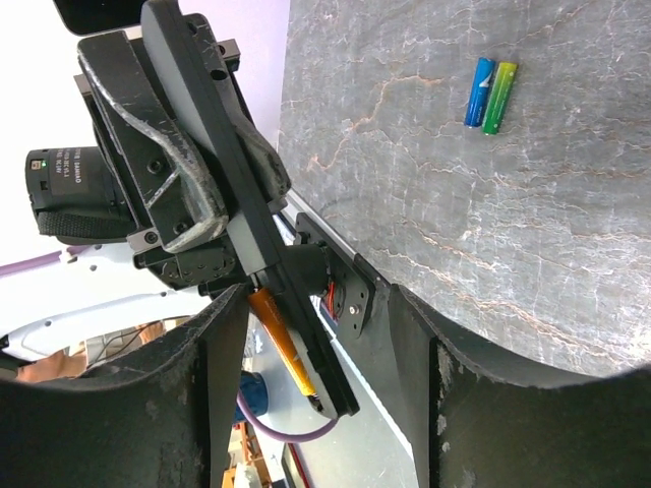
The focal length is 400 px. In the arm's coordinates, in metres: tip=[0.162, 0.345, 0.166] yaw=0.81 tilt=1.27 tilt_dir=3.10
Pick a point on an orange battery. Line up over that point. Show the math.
Orange battery: pixel (262, 304)
Where the gripper would land: (578, 265)
Error right in the image ≈ 0.004 m
Error up in the image ≈ -0.001 m
Image right, in the arm's axes = (cos(yaw), sin(yaw)) = (cos(0.81), sin(0.81)) = (0.689, 0.724)
Image up, in the arm's axes = (-sin(yaw), cos(yaw)) = (-0.724, 0.689)
Move = error right × image right + error up × image up = 0.004 × (0.689, 0.724) + (-0.001) × (-0.724, 0.689) = (0.003, 0.002) m
Goal = tip + move = (0.162, 0.345) + (0.003, 0.002) = (0.165, 0.347) m
Length of the move = √(0.003² + 0.002²) = 0.004 m
Lined up to begin with (within 0.02 m)? 0.004 < 0.02, so yes
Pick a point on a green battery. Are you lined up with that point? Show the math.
Green battery: pixel (505, 76)
Where the gripper would land: (578, 265)
Error right in the image ≈ -0.042 m
Error up in the image ≈ 0.112 m
Image right, in the arm's axes = (cos(yaw), sin(yaw)) = (cos(0.81), sin(0.81)) = (0.689, 0.724)
Image up, in the arm's axes = (-sin(yaw), cos(yaw)) = (-0.724, 0.689)
Move = error right × image right + error up × image up = -0.042 × (0.689, 0.724) + 0.112 × (-0.724, 0.689) = (-0.110, 0.047) m
Goal = tip + move = (0.162, 0.345) + (-0.110, 0.047) = (0.052, 0.392) m
Length of the move = √((-0.110)² + 0.047²) = 0.120 m
Lined up (within 0.02 m)? 0.120 ≥ 0.02, so no
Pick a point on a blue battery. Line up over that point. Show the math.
Blue battery: pixel (480, 90)
Where the gripper would land: (578, 265)
Error right in the image ≈ -0.061 m
Error up in the image ≈ 0.109 m
Image right, in the arm's axes = (cos(yaw), sin(yaw)) = (cos(0.81), sin(0.81)) = (0.689, 0.724)
Image up, in the arm's axes = (-sin(yaw), cos(yaw)) = (-0.724, 0.689)
Move = error right × image right + error up × image up = -0.061 × (0.689, 0.724) + 0.109 × (-0.724, 0.689) = (-0.121, 0.031) m
Goal = tip + move = (0.162, 0.345) + (-0.121, 0.031) = (0.041, 0.376) m
Length of the move = √((-0.121)² + 0.031²) = 0.125 m
Lined up to begin with (within 0.02 m)? 0.125 ≥ 0.02, so no
